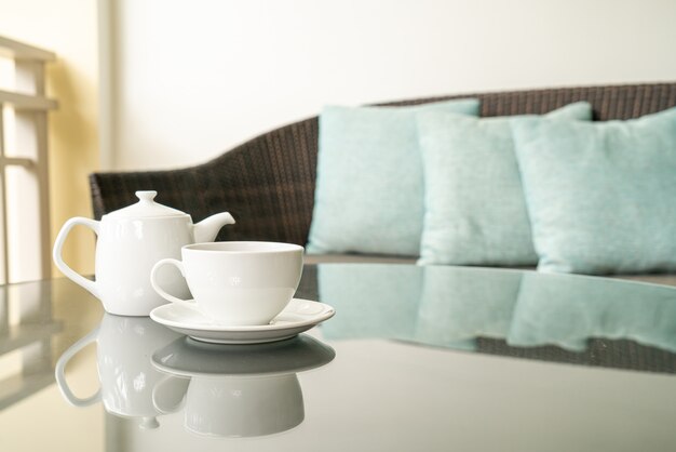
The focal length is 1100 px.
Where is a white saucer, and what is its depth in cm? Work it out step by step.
Position in the image: (243, 335)
Edges: (154, 320), (334, 314)
Span in pixels = √((334 - 154)² + (320 - 314)²) = 180 px
Actual span ≈ 15.8 cm
Depth = focal length · actual span / span in pixels = 1100 · 15.8 / 180 = 96.6 cm
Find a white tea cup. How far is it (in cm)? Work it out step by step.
Position in the image: (237, 279)
Edges: (150, 281), (299, 278)
Span in pixels = √((299 - 150)² + (281 - 278)²) = 149 px
Actual span ≈ 13.0 cm
Depth = focal length · actual span / span in pixels = 1100 · 13.0 / 149 = 96.0 cm
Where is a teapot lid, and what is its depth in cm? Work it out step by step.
Position in the image: (146, 208)
Edges: (108, 214), (186, 213)
Span in pixels = √((186 - 108)² + (214 - 213)²) = 78 px
Actual span ≈ 8.0 cm
Depth = focal length · actual span / span in pixels = 1100 · 8.0 / 78 = 112.8 cm
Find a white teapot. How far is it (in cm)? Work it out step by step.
Position in the image: (137, 252)
Edges: (77, 282), (228, 213)
Span in pixels = √((228 - 77)² + (282 - 213)²) = 166 px
Actual span ≈ 16.7 cm
Depth = focal length · actual span / span in pixels = 1100 · 16.7 / 166 = 110.7 cm
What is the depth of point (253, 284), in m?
0.956
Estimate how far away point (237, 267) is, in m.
0.953
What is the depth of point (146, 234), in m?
1.107
